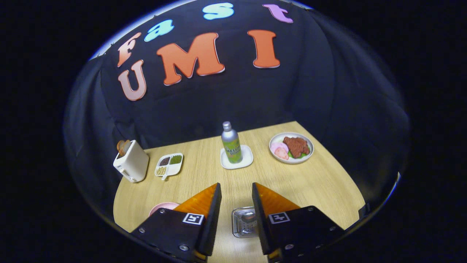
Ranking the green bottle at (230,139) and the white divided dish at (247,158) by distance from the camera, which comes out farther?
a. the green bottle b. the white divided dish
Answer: b.
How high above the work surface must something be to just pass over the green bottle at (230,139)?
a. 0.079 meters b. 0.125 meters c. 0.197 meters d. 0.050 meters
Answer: c.
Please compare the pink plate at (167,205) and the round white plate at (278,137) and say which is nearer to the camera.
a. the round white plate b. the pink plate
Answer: b.
